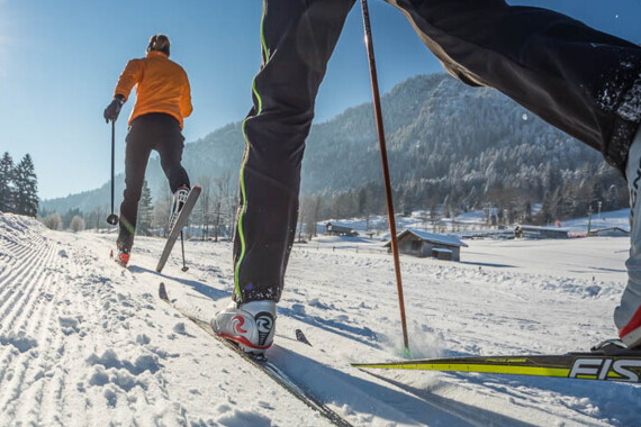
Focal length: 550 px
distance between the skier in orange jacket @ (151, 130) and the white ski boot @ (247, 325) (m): 2.609
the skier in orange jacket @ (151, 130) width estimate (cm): 53.9
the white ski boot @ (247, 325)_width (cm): 11.3
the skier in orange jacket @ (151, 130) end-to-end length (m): 1.552
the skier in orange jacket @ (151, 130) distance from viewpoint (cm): 360.4
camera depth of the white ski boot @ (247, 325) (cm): 121.5
